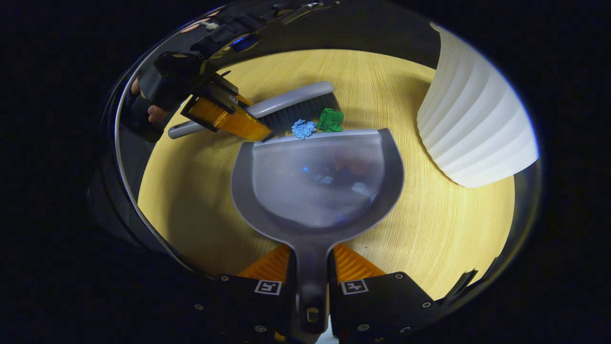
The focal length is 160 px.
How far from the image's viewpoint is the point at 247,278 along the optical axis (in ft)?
0.220

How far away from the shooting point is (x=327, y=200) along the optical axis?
0.548 ft

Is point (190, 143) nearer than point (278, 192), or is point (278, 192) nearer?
point (278, 192)

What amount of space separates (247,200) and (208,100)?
129mm

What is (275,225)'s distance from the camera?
0.153 metres

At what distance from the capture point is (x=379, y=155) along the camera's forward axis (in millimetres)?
169

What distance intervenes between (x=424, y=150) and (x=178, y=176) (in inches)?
17.31

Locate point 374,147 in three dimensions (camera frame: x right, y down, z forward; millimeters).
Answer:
(83, -39, 172)

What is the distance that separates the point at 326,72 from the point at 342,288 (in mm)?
390

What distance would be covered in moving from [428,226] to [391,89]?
0.287 meters

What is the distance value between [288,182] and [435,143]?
0.667 feet

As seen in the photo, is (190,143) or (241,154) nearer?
(241,154)

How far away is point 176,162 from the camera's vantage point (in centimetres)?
24.4

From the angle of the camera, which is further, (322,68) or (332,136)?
(322,68)

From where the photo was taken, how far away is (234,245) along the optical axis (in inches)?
6.77

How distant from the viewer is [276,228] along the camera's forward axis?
0.487 feet

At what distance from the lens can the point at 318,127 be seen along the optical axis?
7.40 inches

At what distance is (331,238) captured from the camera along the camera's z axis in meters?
0.128

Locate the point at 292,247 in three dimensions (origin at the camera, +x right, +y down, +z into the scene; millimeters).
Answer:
(-12, 69, 117)

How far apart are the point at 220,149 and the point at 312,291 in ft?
0.844

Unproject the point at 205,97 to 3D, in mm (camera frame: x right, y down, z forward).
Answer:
(-95, -84, 102)
